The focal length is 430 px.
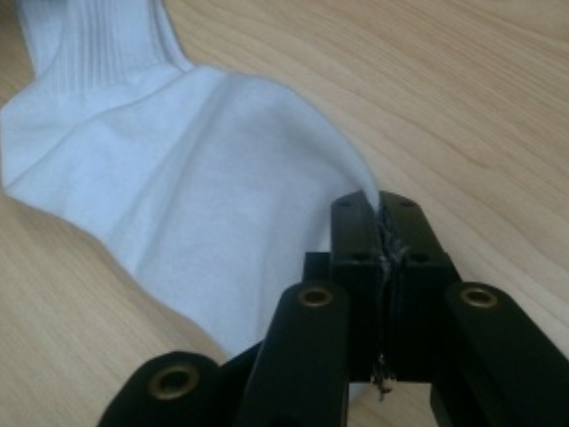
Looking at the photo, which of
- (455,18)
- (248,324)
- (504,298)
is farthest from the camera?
(455,18)

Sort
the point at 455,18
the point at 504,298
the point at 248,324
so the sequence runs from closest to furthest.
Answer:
the point at 504,298 < the point at 248,324 < the point at 455,18

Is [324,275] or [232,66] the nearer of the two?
[324,275]

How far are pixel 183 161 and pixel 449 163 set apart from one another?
118 millimetres

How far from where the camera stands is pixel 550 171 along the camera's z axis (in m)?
0.183

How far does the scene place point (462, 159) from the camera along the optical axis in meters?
0.189

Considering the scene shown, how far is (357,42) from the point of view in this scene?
0.218 m

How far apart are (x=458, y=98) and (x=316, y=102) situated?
0.069 metres

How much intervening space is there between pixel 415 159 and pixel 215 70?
0.103m

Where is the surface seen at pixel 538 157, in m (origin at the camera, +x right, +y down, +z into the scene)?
(0.116, -0.025, 0.186)

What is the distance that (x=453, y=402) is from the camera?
69 millimetres

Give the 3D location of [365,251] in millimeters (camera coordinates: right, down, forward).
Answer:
(16, 7, 82)

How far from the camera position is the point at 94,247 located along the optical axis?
0.194 metres

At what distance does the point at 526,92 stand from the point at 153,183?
18.0 centimetres

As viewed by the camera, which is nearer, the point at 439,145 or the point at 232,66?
the point at 439,145

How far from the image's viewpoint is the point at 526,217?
17.7 centimetres

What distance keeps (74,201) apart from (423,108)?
0.162 metres

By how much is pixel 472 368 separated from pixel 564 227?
0.149 metres

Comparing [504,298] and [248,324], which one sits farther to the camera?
[248,324]

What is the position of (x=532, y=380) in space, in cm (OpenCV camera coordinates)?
(3.1, 2.1, 5.1)

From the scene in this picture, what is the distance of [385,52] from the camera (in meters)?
0.214

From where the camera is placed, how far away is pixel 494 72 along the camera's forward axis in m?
0.204

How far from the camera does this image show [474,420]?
0.063m
